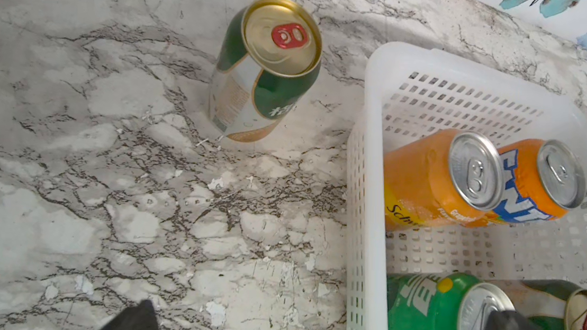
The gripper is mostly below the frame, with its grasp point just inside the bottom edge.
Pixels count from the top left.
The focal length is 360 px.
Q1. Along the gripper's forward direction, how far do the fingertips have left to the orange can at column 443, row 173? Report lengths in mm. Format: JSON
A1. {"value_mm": 134}

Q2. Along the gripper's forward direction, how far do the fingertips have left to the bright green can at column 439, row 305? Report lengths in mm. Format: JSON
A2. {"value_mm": 82}

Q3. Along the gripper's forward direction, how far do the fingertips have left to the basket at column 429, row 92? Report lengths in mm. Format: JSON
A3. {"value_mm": 229}

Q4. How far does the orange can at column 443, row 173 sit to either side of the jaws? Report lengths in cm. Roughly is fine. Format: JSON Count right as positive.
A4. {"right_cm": 8}

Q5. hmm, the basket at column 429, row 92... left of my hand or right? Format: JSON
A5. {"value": "right"}

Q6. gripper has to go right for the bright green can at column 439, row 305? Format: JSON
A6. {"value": true}

